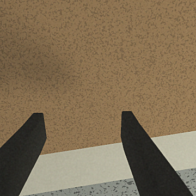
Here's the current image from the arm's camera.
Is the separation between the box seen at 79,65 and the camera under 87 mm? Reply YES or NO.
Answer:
NO
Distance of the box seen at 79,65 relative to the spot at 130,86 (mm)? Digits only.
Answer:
59
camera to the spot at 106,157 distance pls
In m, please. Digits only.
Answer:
0.272
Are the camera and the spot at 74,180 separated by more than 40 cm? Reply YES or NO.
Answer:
NO
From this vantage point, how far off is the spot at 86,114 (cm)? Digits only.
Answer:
21.5
